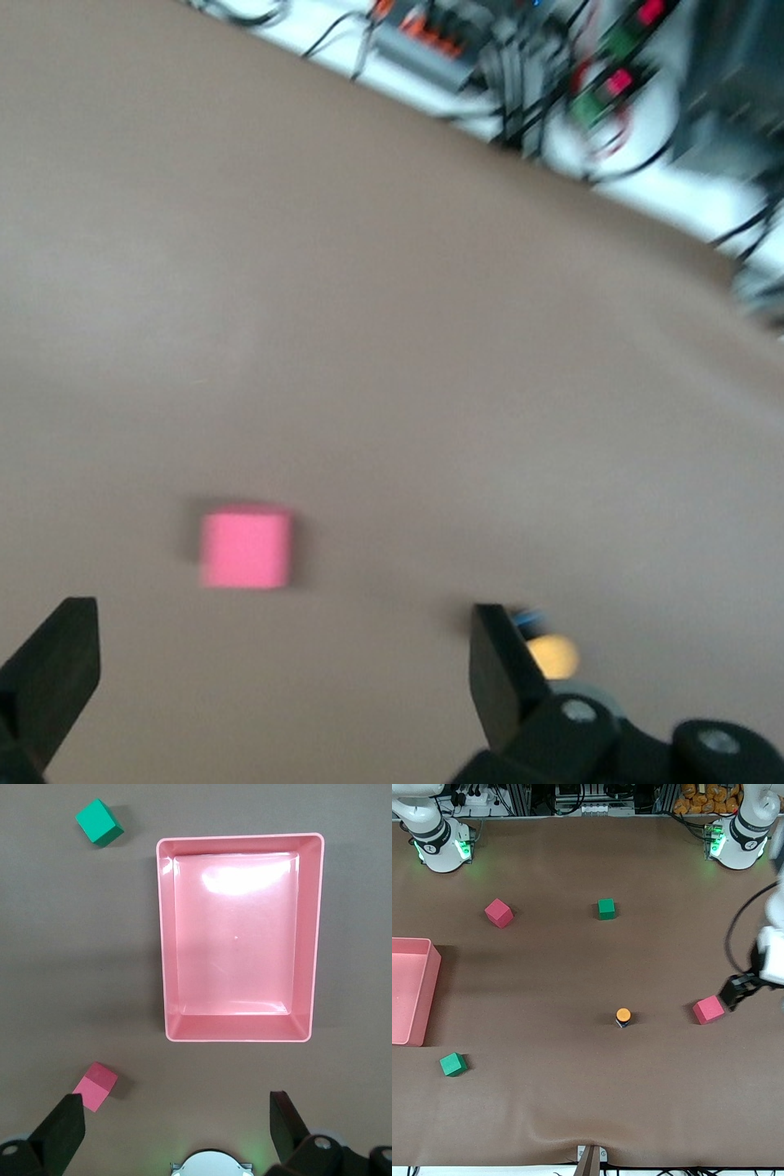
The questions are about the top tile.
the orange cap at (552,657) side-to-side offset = Right by 18.9 cm
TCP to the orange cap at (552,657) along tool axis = 31.8 cm
